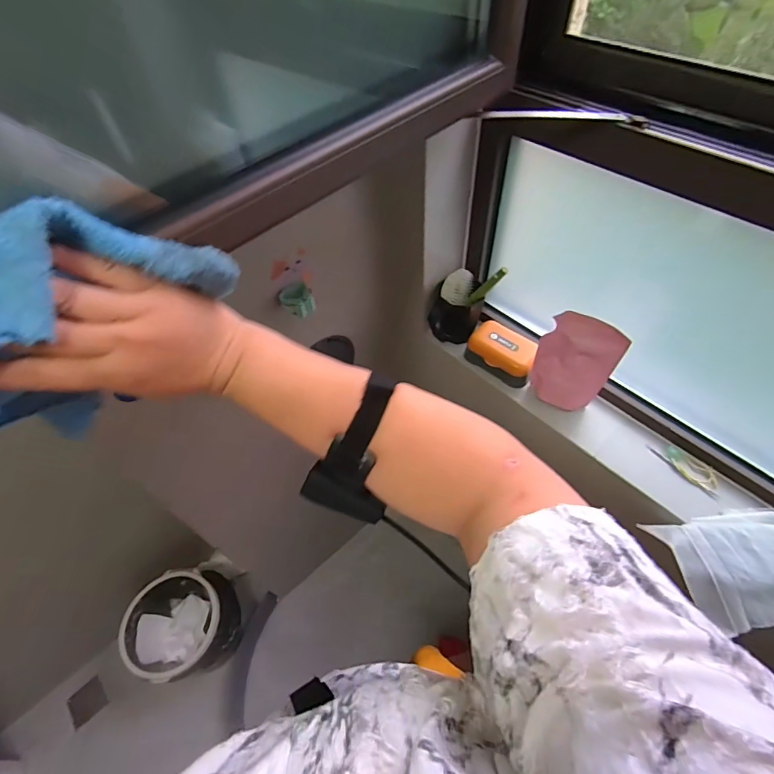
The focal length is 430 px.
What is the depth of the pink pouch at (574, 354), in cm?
67.8
